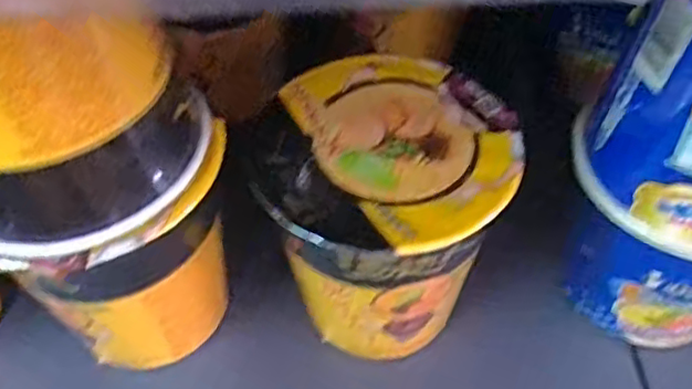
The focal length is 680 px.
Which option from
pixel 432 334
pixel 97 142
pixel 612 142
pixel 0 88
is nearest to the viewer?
pixel 0 88

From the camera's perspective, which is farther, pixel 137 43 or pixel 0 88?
pixel 137 43

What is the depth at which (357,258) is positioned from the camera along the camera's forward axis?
0.255 m

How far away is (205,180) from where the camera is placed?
0.262 m

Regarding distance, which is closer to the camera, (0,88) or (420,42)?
(0,88)

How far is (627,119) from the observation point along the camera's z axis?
26.5cm

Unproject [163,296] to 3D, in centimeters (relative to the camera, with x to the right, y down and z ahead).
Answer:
(-7.7, 4.3, 28.8)

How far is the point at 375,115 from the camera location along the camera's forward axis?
28.5 centimetres

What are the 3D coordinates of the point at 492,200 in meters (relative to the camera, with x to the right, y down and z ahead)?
(0.054, 0.002, 0.253)

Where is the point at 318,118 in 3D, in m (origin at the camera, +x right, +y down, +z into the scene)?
(-0.011, -0.032, 0.285)

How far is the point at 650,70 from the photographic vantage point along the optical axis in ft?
0.805

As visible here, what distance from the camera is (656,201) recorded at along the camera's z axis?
26.2cm

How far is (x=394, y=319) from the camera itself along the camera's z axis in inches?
11.78

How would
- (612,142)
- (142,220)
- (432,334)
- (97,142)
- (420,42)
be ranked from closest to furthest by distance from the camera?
(97,142) → (142,220) → (612,142) → (432,334) → (420,42)

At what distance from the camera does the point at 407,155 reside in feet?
0.891

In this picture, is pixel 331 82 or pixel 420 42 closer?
pixel 331 82

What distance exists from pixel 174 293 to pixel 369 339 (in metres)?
0.093

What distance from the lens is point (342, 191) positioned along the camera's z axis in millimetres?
263

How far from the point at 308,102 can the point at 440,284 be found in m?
0.095

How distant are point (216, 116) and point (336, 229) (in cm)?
7.5

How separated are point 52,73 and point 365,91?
0.439ft

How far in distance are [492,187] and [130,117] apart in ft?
0.435

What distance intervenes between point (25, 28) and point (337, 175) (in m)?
0.121
